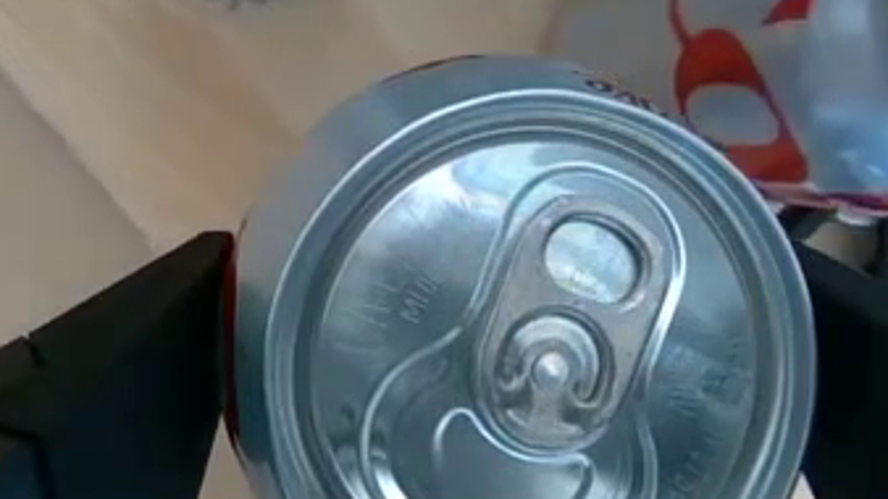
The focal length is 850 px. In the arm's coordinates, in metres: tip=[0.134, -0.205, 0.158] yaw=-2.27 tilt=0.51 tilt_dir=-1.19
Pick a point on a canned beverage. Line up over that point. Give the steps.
Canned beverage: at (526, 347)
Going straight down, the gripper lands at: (501, 273)
Offset right in the picture: about -0.007 m (measured in the arm's xy plane; from this camera angle, the point appears right of the landing spot)
Offset up in the picture: about -0.006 m
Picture right, in the arm's axes = (cos(yaw), sin(yaw)) = (cos(-2.27), sin(-2.27)) = (-0.644, -0.765)
Picture up, in the arm's axes = (-sin(yaw), cos(yaw)) = (0.765, -0.644)
Move = offset right * picture right + offset up * picture up = -0.007 * (-0.644, -0.765) + (-0.006) * (0.765, -0.644) = (0.000, 0.009) m
Goal = tip + move = (0.134, -0.205) + (0.000, 0.009) = (0.134, -0.196) m
Distance to move = sqrt(0.000^2 + 0.009^2) = 0.009 m
Already lined up (within 0.02 m)? 0.009 < 0.02, so yes
